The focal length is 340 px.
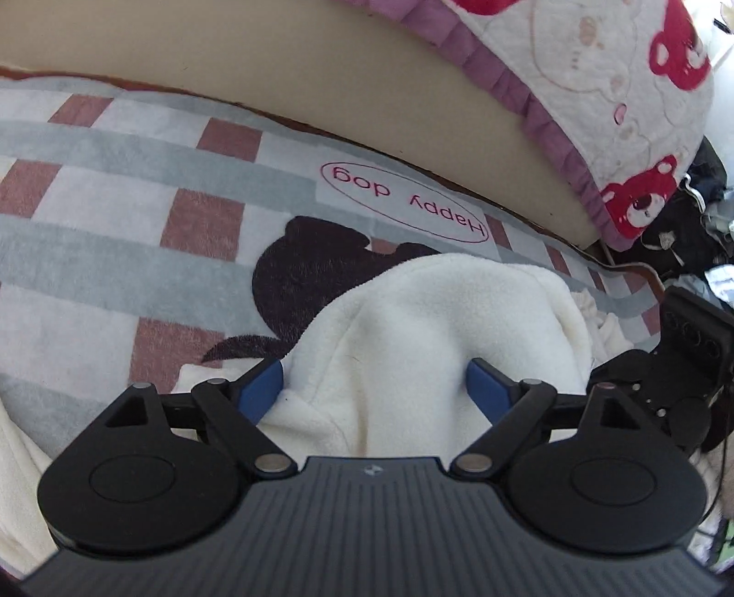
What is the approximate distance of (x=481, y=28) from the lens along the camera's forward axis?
276mm

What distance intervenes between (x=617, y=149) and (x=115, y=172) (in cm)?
67.8

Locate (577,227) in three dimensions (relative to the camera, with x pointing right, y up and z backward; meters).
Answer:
(0.442, 0.147, -0.639)

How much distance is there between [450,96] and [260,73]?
23.6 cm

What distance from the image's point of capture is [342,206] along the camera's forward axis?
360mm

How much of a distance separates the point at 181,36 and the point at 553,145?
1.671ft

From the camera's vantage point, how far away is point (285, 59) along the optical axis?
31.7 centimetres

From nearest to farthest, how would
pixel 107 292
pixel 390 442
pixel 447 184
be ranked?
1. pixel 390 442
2. pixel 107 292
3. pixel 447 184

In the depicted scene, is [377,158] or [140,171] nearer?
[140,171]

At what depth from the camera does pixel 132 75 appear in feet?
0.921

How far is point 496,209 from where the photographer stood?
571 millimetres

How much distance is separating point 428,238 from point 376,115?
0.173 m

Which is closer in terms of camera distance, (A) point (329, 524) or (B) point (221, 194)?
(A) point (329, 524)

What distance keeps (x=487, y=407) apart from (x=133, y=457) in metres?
0.113

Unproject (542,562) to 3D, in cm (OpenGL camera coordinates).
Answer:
(2.5, -4.0, -3.5)

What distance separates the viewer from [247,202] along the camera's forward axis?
0.300 m

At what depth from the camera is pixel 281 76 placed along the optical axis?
13.23 inches

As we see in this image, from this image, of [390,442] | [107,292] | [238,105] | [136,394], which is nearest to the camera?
[136,394]

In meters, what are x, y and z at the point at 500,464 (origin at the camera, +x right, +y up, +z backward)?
(0.026, -0.034, -0.061)

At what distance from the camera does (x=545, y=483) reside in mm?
51

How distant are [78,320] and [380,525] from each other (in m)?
0.242

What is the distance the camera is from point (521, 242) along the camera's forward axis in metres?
0.563

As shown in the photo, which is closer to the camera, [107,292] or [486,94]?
[107,292]
